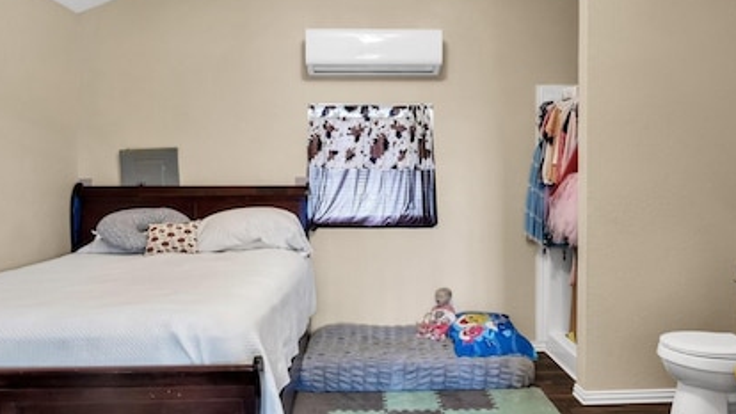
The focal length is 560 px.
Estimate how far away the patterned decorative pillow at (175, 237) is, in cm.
330.0
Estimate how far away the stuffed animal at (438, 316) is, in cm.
361.9
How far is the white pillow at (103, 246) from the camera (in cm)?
341.2
